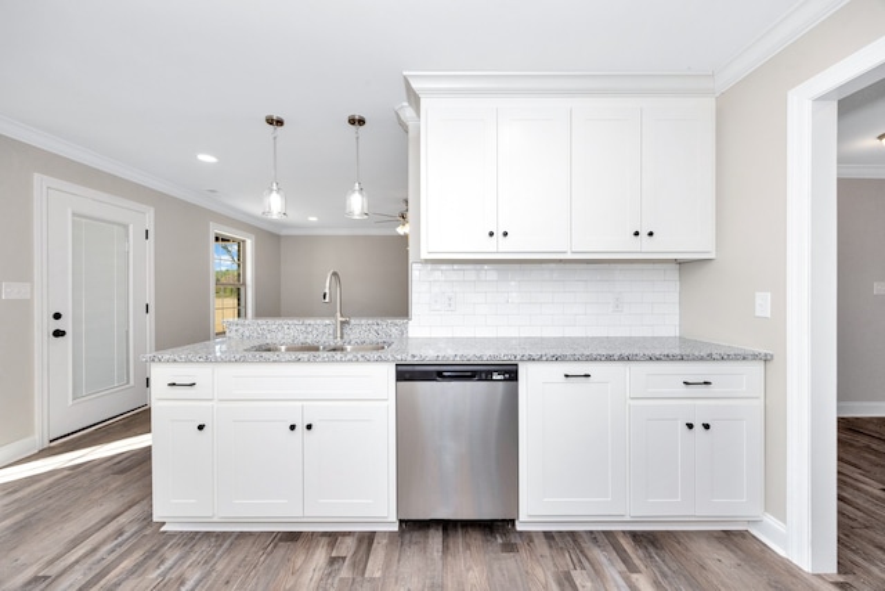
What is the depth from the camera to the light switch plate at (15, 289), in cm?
287.1
